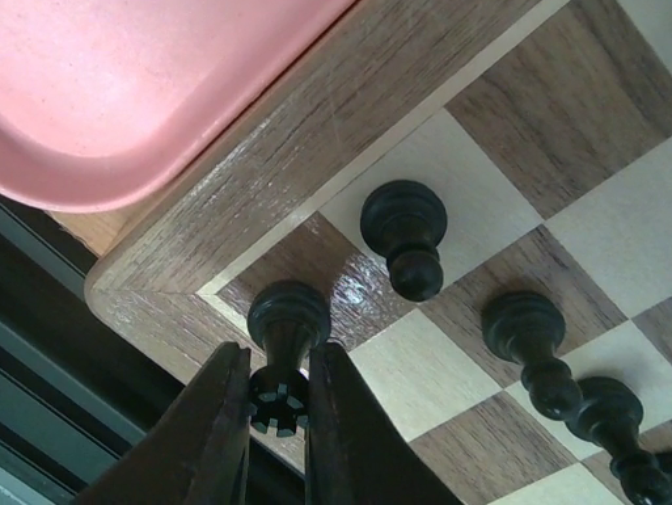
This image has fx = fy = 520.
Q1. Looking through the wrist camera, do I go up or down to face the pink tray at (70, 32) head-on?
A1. Up.

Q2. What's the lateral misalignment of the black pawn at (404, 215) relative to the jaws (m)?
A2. Right by 0.021 metres.

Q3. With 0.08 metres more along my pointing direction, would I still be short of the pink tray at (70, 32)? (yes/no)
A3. No.

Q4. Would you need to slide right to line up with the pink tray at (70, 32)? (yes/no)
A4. No.

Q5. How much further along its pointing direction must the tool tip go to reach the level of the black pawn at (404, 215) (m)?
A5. Roughly 0.008 metres.

